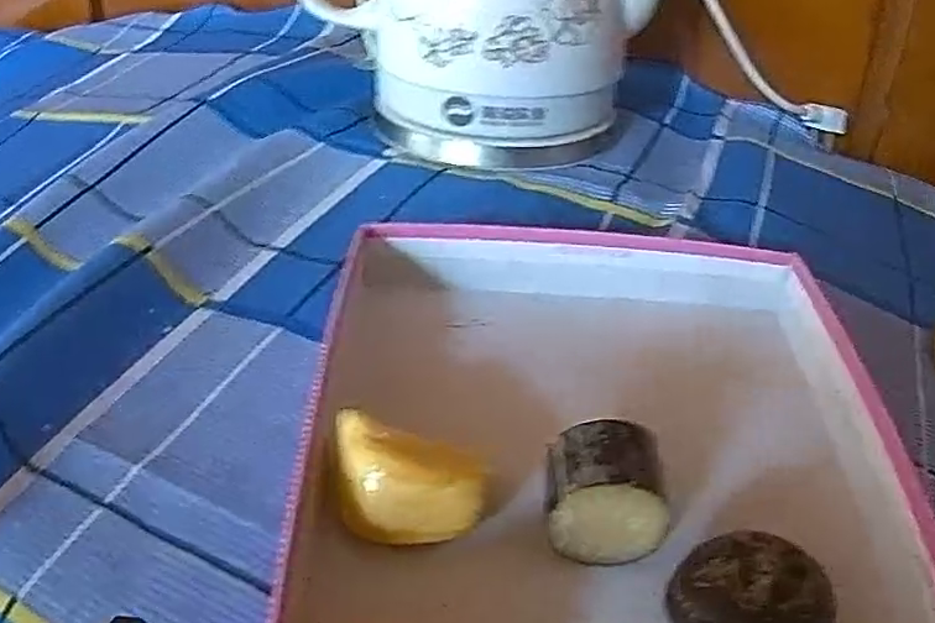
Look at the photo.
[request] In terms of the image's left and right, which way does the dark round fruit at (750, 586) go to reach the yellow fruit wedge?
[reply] left
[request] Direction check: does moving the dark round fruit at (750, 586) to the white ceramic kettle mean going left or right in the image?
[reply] left
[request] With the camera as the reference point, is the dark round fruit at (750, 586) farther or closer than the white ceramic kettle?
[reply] closer
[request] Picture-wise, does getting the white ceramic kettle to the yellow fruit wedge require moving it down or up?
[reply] down
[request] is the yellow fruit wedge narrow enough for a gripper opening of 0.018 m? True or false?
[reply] false
